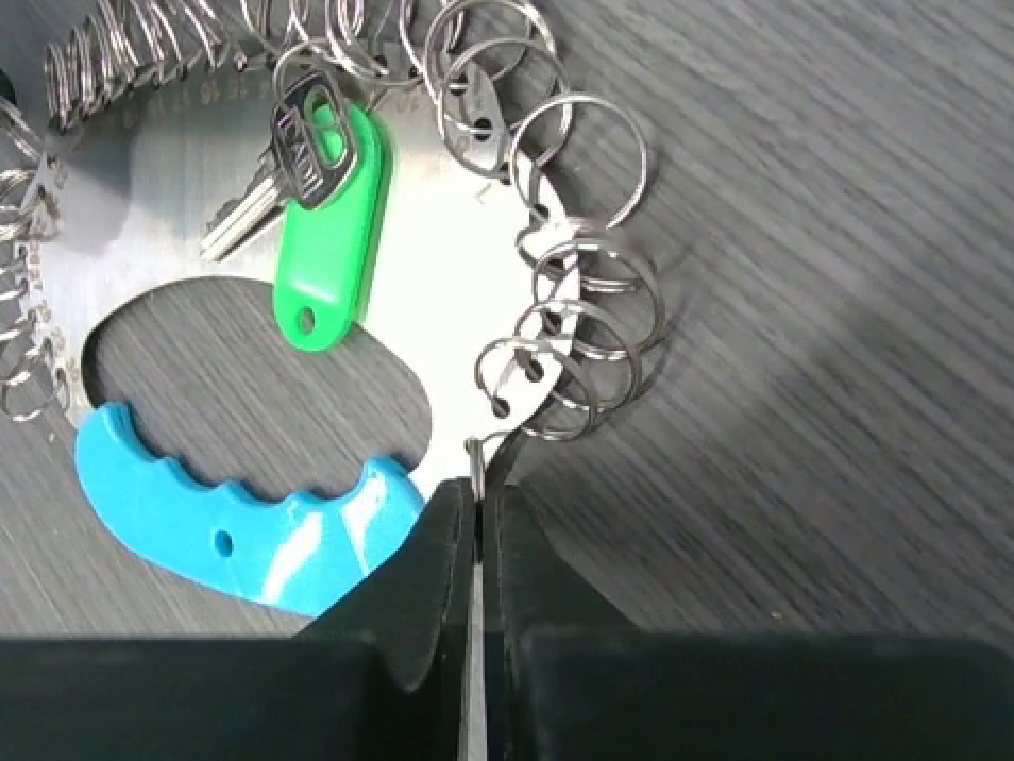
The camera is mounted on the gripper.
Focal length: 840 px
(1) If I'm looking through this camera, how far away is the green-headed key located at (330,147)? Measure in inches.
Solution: Close to 6.3 in.
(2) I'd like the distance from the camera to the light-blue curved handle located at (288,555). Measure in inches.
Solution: The depth is 7.1 in.
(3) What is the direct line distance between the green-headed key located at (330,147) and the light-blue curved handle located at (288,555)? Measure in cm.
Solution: ~8.6 cm
